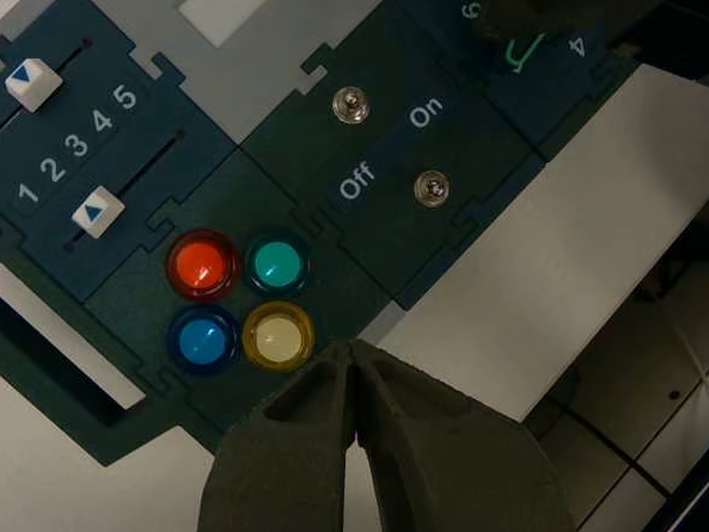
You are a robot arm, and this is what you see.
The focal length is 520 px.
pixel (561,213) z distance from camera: 0.344 meters
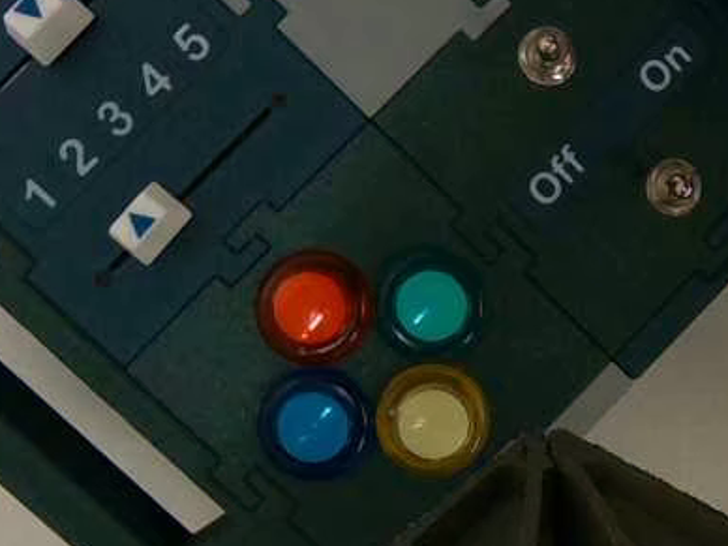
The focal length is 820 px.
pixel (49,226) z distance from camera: 0.243 meters
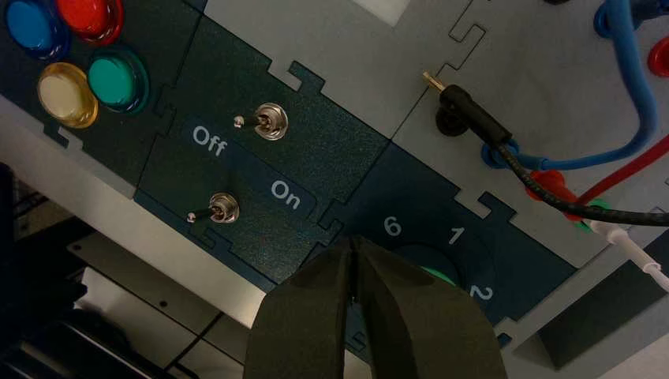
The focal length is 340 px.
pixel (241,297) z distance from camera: 0.300 meters
